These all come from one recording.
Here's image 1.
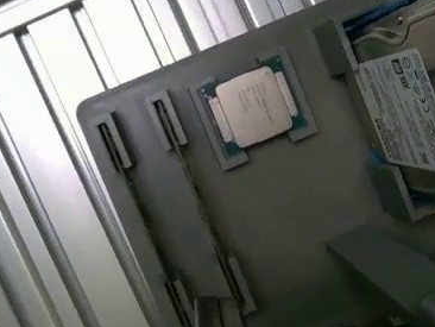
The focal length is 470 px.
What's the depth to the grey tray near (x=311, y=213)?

311 mm

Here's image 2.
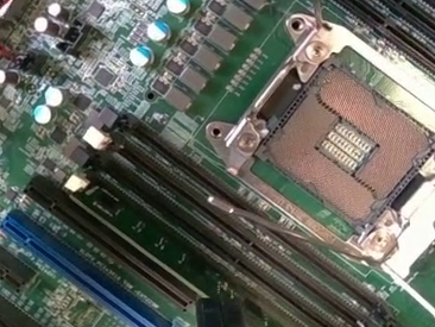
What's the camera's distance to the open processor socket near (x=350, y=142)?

203 mm

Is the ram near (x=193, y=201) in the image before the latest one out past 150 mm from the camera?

yes

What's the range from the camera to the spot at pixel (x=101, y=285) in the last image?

210 mm

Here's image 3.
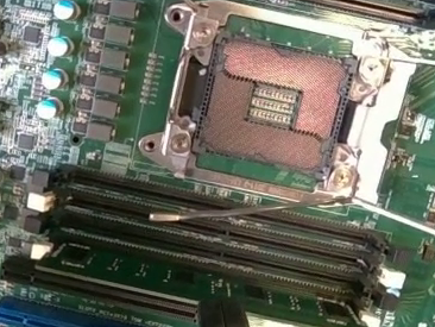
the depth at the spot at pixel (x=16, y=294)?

216 mm

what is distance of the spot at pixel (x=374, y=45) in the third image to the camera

197 mm

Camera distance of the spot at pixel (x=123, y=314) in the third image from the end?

318 mm

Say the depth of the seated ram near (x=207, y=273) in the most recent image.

209 mm

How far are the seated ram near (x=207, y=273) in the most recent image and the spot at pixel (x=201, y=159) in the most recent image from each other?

51 mm

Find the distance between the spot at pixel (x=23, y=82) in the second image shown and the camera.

203 mm

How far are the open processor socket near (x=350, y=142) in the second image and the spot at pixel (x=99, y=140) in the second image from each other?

106 mm

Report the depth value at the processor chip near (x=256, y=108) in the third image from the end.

289 mm

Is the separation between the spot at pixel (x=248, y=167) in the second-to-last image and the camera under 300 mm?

yes

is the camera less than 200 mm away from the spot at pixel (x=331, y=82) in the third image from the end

no

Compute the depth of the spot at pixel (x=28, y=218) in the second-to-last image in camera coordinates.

213 mm

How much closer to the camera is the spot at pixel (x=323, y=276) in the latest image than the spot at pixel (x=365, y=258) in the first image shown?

49 mm

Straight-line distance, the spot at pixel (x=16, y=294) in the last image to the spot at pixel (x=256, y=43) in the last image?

159 mm

